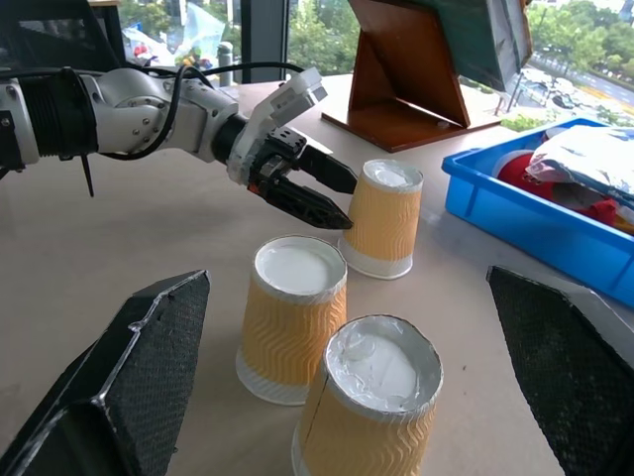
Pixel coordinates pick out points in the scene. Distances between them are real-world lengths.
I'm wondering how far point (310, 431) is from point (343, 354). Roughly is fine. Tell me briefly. The 3D distance between point (343, 354) and point (310, 431) comes to 5 cm.
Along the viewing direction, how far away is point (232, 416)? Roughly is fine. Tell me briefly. The distance between the lens and point (232, 416) is 23 cm.
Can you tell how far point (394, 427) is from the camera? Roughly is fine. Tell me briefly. Along the camera's viewing axis, point (394, 427) is 16 cm out.
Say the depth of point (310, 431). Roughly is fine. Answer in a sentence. The estimated depth of point (310, 431) from the camera is 19 cm.
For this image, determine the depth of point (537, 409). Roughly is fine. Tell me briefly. The picture puts point (537, 409) at a depth of 8 cm.
